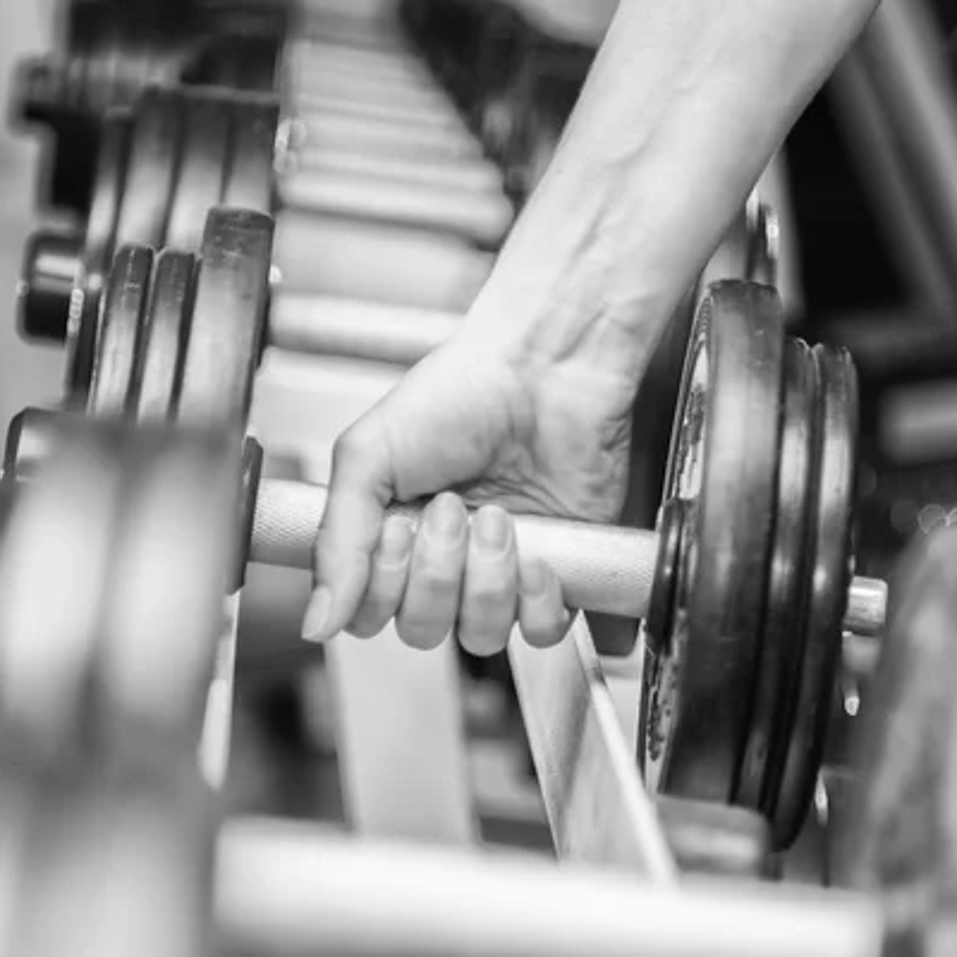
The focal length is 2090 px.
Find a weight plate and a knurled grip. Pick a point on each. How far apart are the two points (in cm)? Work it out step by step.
Weight plate: at (716, 546), depth ≈ 63.5 cm
Knurled grip: at (549, 541), depth ≈ 68.5 cm
Offset in the image plane ≈ 4.4 cm
Depth offset = 68.5 - 63.5 = 5.0 cm
Total distance = √(offset in the image plane² + depth offset²) = √(4.4² + 5.0²) = 6.7 cm
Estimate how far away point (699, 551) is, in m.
0.638
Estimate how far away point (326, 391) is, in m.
0.894
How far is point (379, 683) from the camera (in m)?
0.912
